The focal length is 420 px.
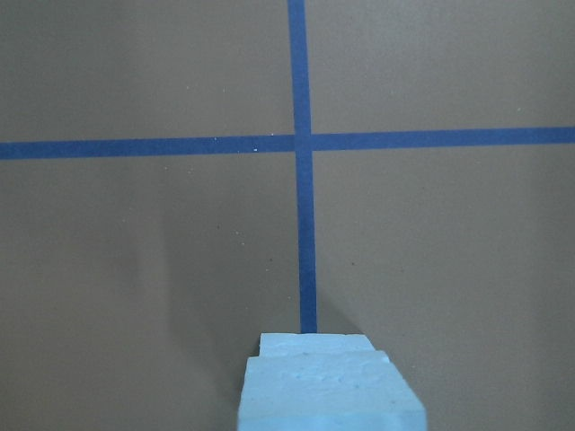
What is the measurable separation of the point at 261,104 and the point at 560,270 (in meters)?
0.209

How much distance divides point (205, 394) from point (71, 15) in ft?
0.780

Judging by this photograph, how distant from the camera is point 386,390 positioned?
143 mm

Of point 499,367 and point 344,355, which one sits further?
point 499,367

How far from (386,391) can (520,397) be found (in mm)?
167

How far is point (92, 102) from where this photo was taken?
0.244 m

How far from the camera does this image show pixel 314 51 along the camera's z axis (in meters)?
0.248

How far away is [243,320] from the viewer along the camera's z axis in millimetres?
250

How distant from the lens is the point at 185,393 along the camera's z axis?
0.250m

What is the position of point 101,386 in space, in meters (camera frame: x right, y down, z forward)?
(-0.111, 0.101, 0.248)

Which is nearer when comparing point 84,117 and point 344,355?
point 344,355

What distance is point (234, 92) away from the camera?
24.7cm

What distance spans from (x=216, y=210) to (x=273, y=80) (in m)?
0.085

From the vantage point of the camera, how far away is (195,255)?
248 mm

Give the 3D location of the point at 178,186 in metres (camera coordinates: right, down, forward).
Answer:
(-0.065, -0.018, 0.247)

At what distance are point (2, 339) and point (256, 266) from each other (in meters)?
0.156

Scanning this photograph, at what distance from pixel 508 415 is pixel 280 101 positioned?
237 millimetres

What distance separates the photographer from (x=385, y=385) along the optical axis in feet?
0.480

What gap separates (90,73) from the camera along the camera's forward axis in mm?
244

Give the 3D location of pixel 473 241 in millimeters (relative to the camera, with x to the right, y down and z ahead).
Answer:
(113, 15, 253)
